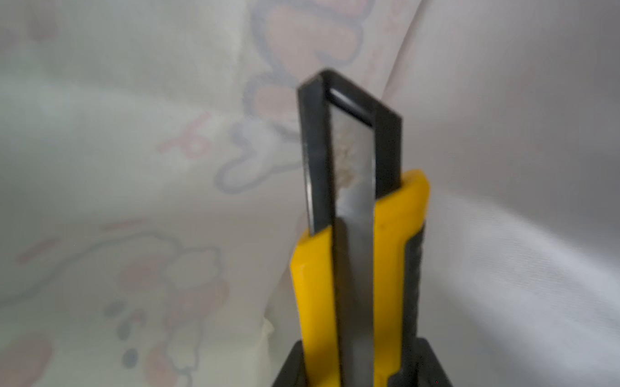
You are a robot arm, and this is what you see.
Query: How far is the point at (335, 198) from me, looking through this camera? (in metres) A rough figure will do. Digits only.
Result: 0.07
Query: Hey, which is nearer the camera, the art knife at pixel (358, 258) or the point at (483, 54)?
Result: art knife at pixel (358, 258)
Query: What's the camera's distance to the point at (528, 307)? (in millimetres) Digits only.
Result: 127
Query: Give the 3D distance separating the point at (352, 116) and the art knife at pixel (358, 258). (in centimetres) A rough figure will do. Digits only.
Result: 3
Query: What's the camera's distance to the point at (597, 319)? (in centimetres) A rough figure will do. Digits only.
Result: 11
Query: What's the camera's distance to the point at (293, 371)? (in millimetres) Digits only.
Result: 80
